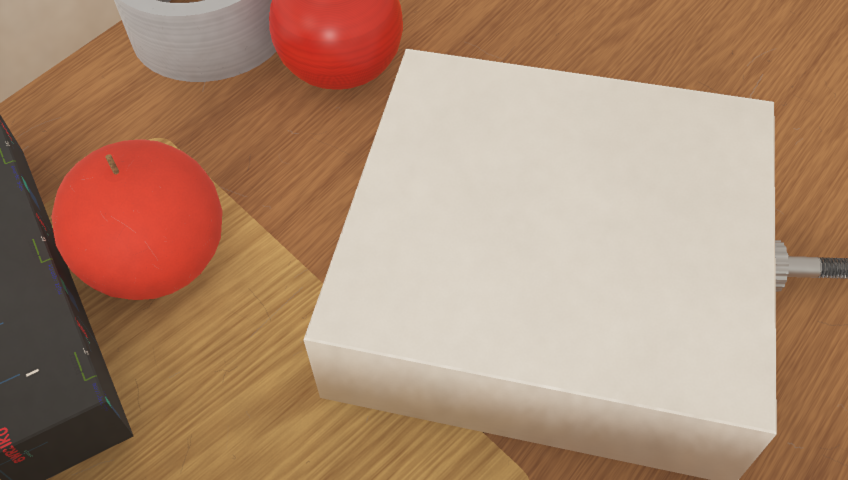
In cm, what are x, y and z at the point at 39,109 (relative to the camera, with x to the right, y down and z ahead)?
(-21.7, -7.4, 47.8)

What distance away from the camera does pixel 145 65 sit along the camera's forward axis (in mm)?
496

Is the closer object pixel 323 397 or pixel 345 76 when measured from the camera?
pixel 323 397

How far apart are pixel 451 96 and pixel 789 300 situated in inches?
7.30

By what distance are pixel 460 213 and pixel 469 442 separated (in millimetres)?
97

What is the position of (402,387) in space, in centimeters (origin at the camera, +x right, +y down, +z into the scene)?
(-0.9, 6.0, 34.3)

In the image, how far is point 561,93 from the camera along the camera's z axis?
1.313ft

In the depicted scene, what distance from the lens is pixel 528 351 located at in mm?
322

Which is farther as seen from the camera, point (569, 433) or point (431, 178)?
point (431, 178)

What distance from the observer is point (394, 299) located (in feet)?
1.105

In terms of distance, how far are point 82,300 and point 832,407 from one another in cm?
34.5

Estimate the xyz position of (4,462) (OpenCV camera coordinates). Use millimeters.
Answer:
(-163, 87, 329)

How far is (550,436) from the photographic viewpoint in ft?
1.145

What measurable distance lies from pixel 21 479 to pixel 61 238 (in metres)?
0.100

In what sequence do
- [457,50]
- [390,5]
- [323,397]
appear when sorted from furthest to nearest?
[457,50], [390,5], [323,397]

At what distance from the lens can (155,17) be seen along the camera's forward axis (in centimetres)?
45.2

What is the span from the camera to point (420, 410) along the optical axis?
35.8 cm

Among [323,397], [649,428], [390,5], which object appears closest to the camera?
[649,428]

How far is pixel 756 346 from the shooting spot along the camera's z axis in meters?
0.322

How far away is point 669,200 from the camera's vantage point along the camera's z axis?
363 mm

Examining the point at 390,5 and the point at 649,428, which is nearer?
the point at 649,428

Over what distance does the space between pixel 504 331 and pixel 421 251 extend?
0.163 ft

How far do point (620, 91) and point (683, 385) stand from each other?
0.152 metres
